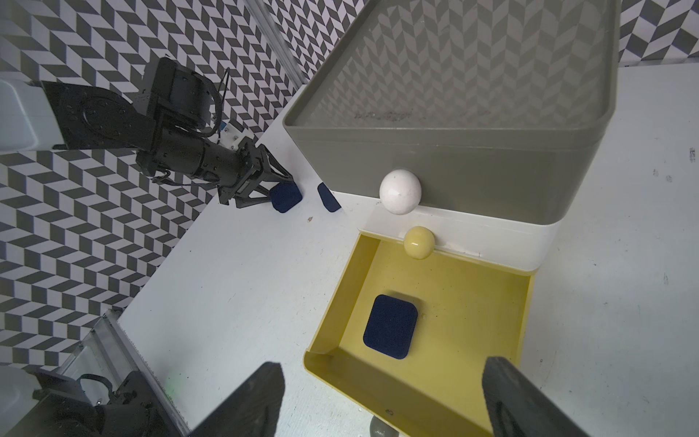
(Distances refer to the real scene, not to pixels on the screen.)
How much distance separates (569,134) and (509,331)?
213 millimetres

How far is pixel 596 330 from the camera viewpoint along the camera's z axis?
23.5cm

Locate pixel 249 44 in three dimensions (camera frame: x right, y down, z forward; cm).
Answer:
(-29.7, -43.5, 61.8)

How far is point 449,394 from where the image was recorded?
0.802 feet

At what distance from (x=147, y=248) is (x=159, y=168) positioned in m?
0.333

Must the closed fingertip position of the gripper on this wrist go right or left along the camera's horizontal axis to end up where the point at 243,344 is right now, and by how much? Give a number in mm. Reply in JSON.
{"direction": "left", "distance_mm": 184}

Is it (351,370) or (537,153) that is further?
(351,370)

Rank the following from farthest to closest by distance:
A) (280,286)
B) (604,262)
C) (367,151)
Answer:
1. (280,286)
2. (604,262)
3. (367,151)

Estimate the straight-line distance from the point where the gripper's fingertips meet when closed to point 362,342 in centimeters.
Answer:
21.8

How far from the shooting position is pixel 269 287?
395 mm

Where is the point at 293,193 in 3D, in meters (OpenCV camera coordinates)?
(-0.142, -0.064, 0.472)

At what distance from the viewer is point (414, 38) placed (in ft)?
0.614

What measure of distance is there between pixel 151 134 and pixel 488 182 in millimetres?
363

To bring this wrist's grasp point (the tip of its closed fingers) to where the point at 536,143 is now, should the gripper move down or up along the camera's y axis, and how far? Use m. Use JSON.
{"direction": "up", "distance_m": 0.087}

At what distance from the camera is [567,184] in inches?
4.92

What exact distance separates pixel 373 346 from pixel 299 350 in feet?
0.375

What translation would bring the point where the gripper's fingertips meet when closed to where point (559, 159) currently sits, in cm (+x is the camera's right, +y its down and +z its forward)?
(8.8, -8.1, 1.8)

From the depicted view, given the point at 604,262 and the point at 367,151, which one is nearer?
the point at 367,151

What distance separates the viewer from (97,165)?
455 millimetres

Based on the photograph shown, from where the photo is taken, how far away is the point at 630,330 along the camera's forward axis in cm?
22.7

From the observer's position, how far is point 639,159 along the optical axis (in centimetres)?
29.7

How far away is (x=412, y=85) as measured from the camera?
161 mm

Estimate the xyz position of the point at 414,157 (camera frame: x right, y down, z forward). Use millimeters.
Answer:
(30, -41, 150)

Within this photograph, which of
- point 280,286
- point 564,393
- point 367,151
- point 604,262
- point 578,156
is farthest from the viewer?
point 280,286

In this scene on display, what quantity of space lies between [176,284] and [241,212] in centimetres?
17.7

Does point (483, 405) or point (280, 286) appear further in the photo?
point (280, 286)

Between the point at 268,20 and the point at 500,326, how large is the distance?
78.8 centimetres
